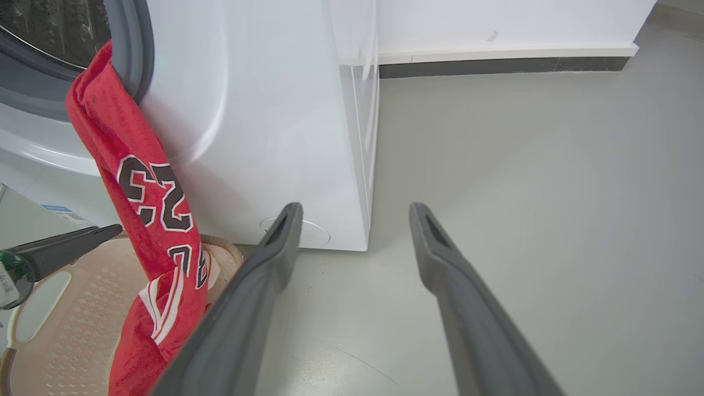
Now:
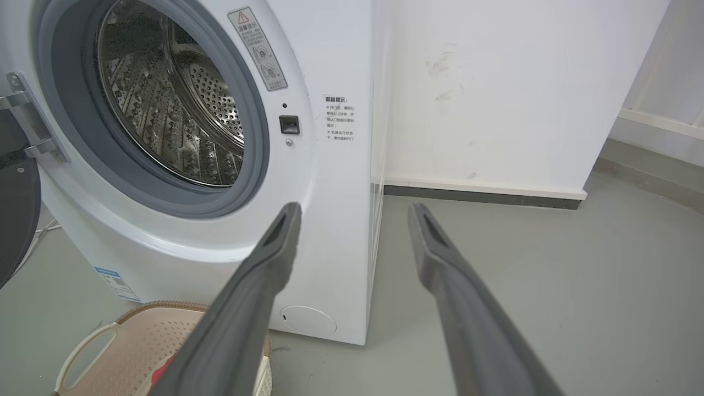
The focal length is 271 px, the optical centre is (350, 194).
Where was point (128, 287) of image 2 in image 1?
[85, 219]
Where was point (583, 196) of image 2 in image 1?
[633, 50]
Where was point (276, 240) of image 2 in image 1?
on the gripper
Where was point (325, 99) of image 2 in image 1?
out of view
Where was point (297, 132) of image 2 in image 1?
out of view
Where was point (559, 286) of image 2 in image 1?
[599, 164]
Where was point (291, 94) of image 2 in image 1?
out of view
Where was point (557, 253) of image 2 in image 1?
[597, 126]
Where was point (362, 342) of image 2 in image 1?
[363, 248]
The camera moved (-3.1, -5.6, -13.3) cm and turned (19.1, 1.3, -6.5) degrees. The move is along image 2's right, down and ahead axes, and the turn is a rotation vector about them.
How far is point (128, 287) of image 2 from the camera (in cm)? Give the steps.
Same point in image 1: (85, 219)
Lens distortion: too large to triangulate
Estimated depth ~ 59.1 cm
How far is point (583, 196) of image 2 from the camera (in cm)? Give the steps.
Same point in image 1: (633, 50)
Lens distortion: too large to triangulate
Estimated depth ~ 87.9 cm
